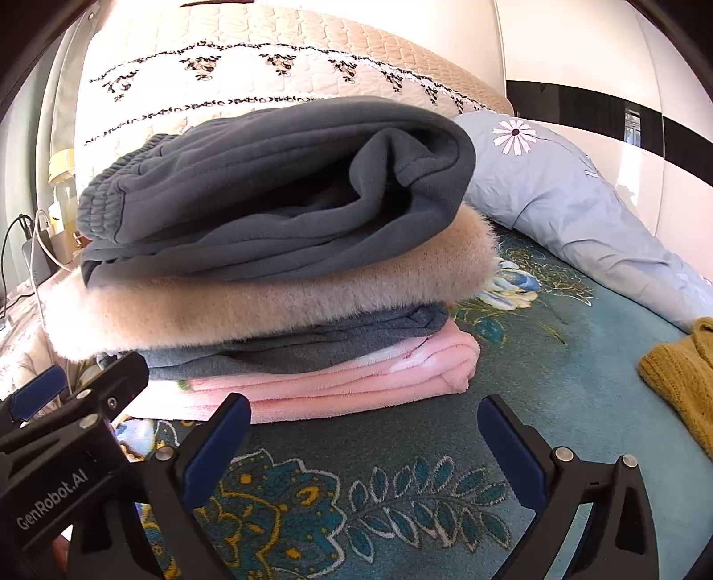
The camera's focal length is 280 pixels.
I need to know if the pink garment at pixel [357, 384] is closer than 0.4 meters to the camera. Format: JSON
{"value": true}
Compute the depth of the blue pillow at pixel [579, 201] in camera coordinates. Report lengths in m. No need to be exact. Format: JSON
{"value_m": 0.43}
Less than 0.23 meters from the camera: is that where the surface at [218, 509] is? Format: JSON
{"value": true}
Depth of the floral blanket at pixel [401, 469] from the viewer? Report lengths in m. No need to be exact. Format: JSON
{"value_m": 0.13}
